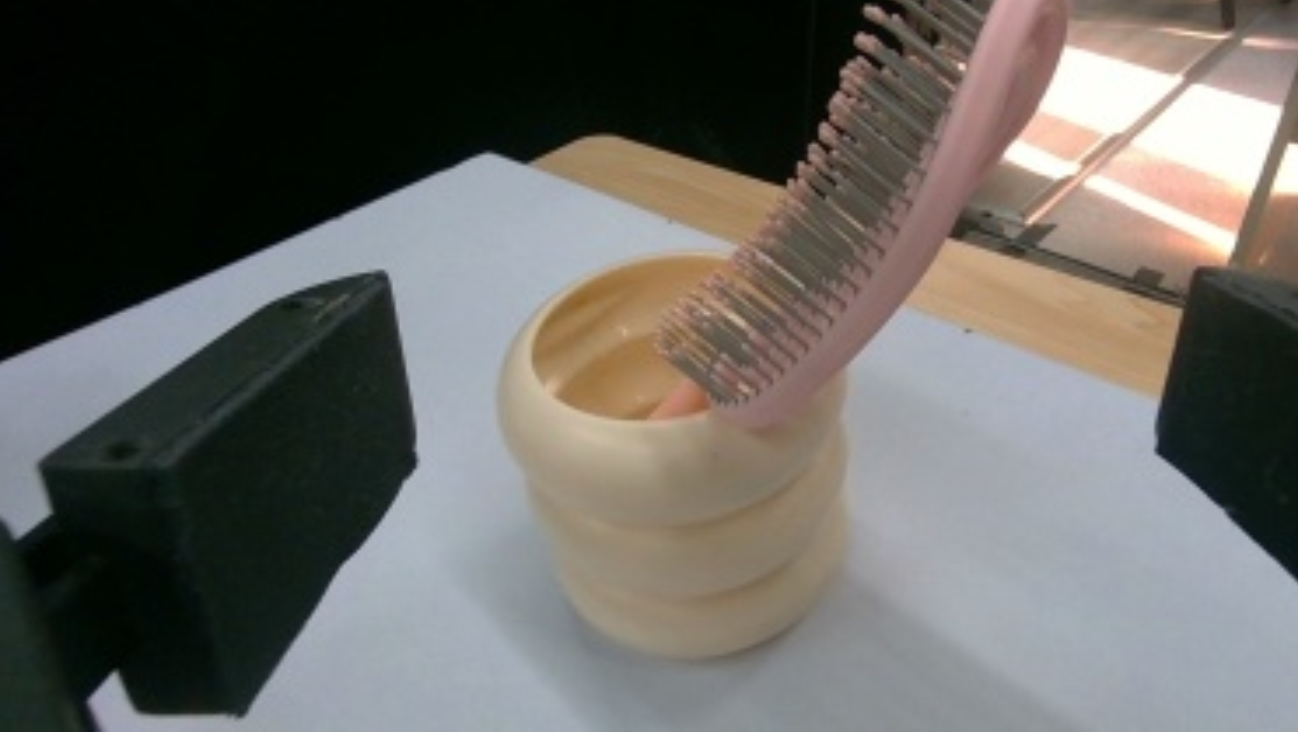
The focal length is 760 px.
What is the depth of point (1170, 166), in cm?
194.1
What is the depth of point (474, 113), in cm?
118.0
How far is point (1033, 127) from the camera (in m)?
2.21
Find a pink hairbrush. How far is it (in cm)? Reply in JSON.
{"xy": [935, 103], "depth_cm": 12.1}
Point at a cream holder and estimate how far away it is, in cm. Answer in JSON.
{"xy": [687, 506], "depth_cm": 19.6}
